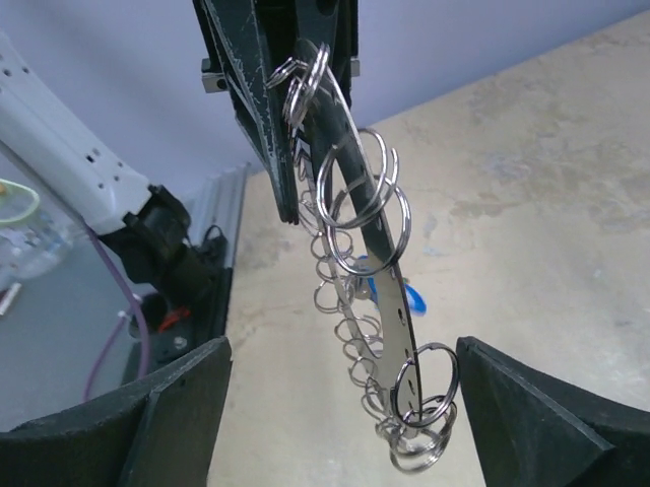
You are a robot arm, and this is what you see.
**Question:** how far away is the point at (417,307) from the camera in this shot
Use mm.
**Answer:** Close to 420 mm.

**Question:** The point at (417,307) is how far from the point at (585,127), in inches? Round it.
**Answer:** Around 12 in.

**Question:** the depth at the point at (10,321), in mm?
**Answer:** 743 mm.

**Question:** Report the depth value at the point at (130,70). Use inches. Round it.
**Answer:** Its depth is about 27 in.

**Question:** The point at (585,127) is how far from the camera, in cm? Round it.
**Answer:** It's about 50 cm away.

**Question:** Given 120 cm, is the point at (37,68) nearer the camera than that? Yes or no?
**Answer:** yes

